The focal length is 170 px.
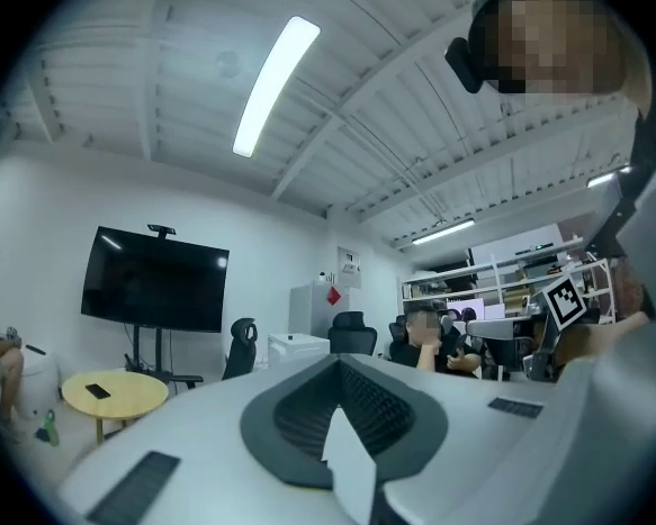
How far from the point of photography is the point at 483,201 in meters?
3.334

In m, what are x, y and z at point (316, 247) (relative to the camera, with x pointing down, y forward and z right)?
(-0.320, 3.695, -0.246)

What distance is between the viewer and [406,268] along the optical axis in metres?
5.990

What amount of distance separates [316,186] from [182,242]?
2.649 metres

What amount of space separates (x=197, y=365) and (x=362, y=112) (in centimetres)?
422.4

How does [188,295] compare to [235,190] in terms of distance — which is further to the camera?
[235,190]

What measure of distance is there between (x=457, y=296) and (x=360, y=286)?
2.662 meters

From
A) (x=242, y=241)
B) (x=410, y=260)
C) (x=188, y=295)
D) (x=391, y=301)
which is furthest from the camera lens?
(x=410, y=260)

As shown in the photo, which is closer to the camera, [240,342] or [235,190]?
[240,342]

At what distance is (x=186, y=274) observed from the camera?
168.5 centimetres

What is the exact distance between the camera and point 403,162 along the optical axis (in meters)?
2.697

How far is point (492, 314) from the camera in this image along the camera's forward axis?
8.818ft

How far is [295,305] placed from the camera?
8.919 feet

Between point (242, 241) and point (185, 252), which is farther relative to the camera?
point (242, 241)

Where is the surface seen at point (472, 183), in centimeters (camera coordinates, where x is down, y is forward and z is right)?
(-181.0, 286.6, 316.9)

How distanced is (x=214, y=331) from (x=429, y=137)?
408.0cm

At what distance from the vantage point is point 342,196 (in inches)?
147.20

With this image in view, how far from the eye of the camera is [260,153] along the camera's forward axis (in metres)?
2.584

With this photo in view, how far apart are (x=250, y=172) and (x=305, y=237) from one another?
170.9cm

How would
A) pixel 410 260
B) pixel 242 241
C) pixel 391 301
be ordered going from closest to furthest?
pixel 242 241
pixel 391 301
pixel 410 260

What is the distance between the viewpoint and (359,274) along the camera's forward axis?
12.838 feet

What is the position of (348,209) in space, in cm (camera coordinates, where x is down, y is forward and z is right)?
(-134.2, 417.5, 50.1)

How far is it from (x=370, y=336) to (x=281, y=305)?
171.3cm
